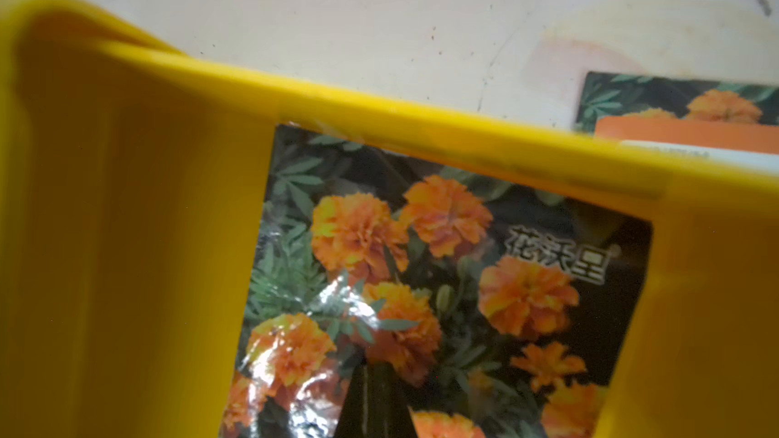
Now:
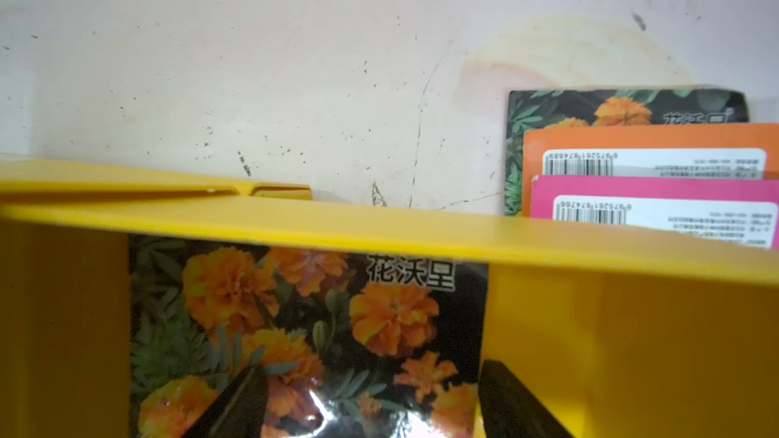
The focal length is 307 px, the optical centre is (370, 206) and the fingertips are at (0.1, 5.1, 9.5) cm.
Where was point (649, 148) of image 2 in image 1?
[755, 152]
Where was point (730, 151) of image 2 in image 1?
out of view
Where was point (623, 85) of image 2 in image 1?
[728, 78]
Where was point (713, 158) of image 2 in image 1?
out of view
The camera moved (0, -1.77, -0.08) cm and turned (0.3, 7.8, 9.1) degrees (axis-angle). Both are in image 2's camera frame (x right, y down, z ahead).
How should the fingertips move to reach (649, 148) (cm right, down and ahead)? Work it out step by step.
In image 1: (755, 152)
Lens distortion: small
Without the rotation = (755, 152) rotated by (-0.3, -7.8, -9.1) degrees = (652, 112)
Shift in y = 112 - 148 = -36 px
Pixels from centre = 112 - 206 = -94 px
Depth = (focal length * move down - pixels from centre * move ahead) / shift = (307 * (-1.77) - (-94) * (-0.08)) / (-36) = (-543.39 - 7.52) / (-36) = -550.91 / (-36) = 15.3 cm
Right of the camera: about 14.0 cm
Down from the camera: about -2.7 cm
Offset = (right, down, depth) - fingertips = (14.0, -2.7, 15.3) - (0.1, 5.1, 9.5) = (13.9, -7.8, 5.8) cm
Is that point where the fingertips would close? no
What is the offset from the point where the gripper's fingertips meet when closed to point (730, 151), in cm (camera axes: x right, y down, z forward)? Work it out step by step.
In image 1: out of view, so can't triangulate
Depth by eye: about 14.5 cm
Right of the camera: about 17.1 cm
Down from the camera: about -2.4 cm
Offset = (right, down, depth) - fingertips = (17.1, -2.4, 14.5) - (0.1, 5.1, 9.5) = (17.0, -7.5, 5.0) cm
Is that point where the fingertips would close? no
